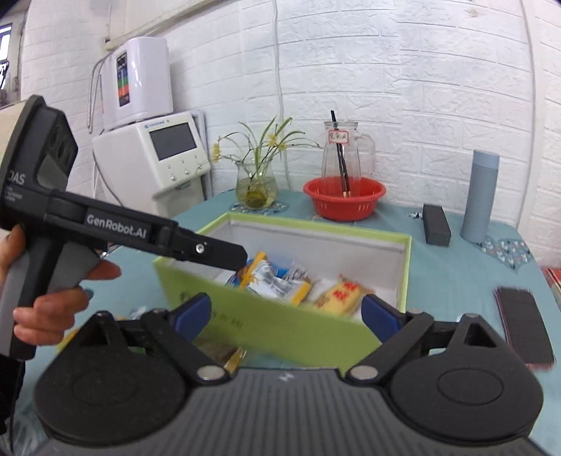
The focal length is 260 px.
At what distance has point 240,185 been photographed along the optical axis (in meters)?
0.64

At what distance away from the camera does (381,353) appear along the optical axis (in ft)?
0.21

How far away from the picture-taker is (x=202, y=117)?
77.3 cm

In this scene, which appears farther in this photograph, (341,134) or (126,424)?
(341,134)

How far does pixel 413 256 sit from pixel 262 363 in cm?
30.3

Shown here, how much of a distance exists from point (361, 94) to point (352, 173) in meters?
0.20

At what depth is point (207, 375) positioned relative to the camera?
54 millimetres

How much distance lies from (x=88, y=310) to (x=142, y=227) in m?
0.33

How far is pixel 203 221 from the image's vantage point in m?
0.60

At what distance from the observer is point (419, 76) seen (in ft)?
1.53

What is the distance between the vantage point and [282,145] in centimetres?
58.7

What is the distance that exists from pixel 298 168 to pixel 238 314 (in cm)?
53.8

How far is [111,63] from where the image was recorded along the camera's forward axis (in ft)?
1.87

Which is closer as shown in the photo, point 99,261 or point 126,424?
point 126,424

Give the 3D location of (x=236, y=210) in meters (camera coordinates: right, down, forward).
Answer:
(-0.133, -0.062, 0.658)

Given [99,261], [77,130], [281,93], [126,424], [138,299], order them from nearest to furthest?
[126,424] < [99,261] < [138,299] < [281,93] < [77,130]

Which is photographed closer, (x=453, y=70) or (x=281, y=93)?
(x=453, y=70)

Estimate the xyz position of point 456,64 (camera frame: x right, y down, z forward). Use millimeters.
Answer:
(383, -389, 409)

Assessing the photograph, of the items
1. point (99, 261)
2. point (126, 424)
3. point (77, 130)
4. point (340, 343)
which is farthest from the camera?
point (77, 130)

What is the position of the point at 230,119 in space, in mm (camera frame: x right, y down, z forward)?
(-177, -354, 736)

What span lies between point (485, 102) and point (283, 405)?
2.219ft

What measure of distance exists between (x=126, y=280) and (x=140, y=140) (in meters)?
0.43

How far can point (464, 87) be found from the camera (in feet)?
1.40
